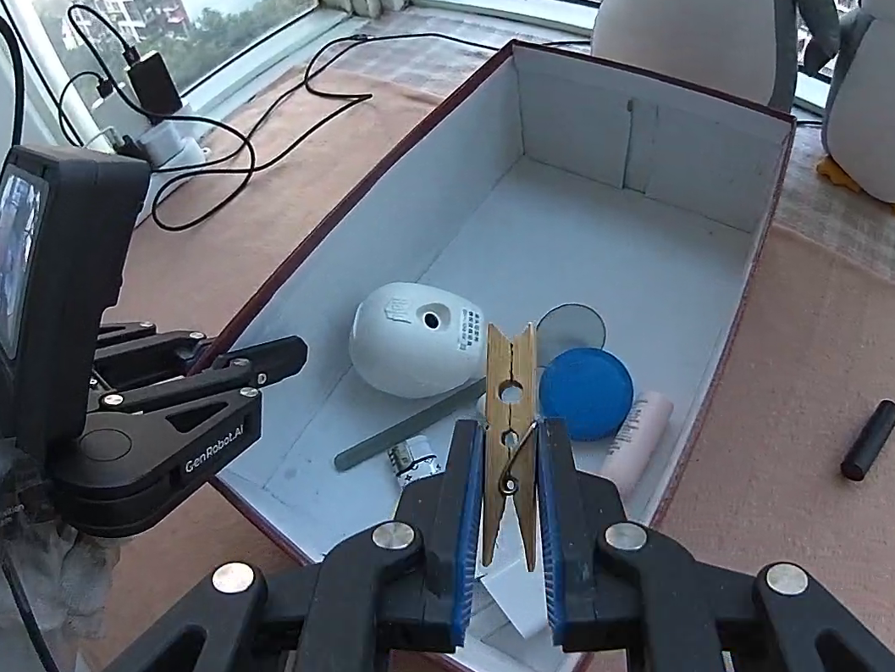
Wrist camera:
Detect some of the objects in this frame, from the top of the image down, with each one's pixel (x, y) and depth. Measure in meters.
1. clear round lid: [565, 327], 0.287 m
2. white plastic device: [407, 340], 0.246 m
3. blue round lid: [590, 389], 0.265 m
4. pink tube: [632, 449], 0.243 m

